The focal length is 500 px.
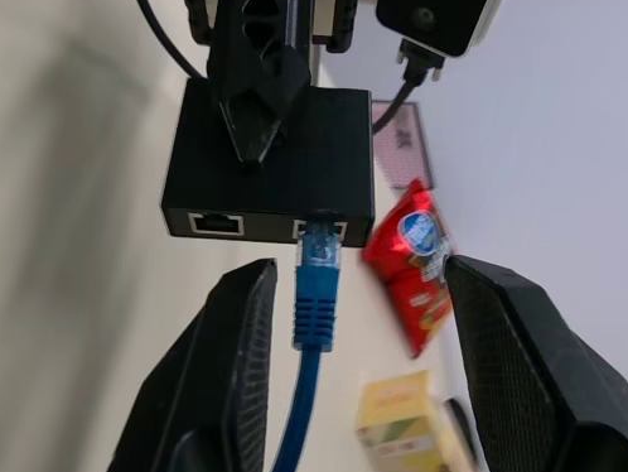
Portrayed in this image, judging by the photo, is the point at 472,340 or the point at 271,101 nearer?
the point at 472,340

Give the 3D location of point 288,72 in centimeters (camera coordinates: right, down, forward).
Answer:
(-0.7, -4.4, 13.3)

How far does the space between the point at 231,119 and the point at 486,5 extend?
107 mm

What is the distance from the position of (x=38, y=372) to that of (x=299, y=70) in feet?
0.434

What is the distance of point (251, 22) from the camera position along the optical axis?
136 mm

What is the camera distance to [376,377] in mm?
494

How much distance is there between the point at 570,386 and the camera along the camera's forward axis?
0.200ft

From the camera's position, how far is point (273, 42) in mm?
135

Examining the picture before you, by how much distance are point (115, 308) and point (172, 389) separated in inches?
6.14

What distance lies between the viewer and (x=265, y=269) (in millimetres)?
90

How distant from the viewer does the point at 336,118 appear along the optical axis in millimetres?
142

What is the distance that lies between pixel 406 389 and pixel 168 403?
38.0cm

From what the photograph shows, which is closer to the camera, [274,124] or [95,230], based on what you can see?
[274,124]

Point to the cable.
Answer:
[314, 278]

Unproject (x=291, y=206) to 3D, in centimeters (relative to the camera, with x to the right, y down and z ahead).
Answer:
(-0.6, -0.8, 12.9)

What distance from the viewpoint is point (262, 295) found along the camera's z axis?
8.4cm

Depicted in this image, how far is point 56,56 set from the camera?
0.227 m

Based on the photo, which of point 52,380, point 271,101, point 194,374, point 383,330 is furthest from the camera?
point 383,330
